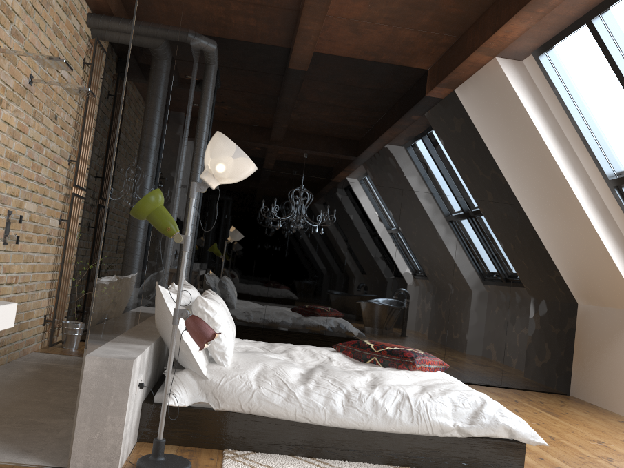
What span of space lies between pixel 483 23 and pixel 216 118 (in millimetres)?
2829

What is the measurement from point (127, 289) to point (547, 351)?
5.02m

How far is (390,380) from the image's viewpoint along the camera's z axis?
11.9 ft

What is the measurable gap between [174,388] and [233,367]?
351 mm

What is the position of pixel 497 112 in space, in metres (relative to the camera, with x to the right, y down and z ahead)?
(1.88, -1.23, 6.22)

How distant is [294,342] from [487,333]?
2110mm

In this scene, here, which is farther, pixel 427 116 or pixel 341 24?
pixel 427 116

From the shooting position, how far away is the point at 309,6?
5.01 metres

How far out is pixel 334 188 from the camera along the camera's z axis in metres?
6.59

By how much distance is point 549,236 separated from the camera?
663cm

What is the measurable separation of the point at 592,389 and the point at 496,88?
10.6 ft

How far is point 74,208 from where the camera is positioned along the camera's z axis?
562cm

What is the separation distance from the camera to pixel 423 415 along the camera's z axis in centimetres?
330

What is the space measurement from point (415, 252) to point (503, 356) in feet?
4.87

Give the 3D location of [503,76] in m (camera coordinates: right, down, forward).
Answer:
(1.80, -1.48, 5.78)

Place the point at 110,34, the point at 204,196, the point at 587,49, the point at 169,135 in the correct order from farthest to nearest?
the point at 204,196 → the point at 110,34 → the point at 587,49 → the point at 169,135

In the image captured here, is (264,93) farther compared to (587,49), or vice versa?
(264,93)

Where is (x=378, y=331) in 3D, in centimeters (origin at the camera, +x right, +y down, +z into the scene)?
(71, 105, 657)

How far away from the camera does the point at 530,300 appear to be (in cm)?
679

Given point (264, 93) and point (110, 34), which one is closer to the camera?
point (110, 34)

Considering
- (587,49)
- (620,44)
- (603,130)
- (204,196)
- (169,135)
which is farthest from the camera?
(204,196)

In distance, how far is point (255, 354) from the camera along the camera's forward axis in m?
3.70

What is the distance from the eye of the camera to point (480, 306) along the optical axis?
672cm
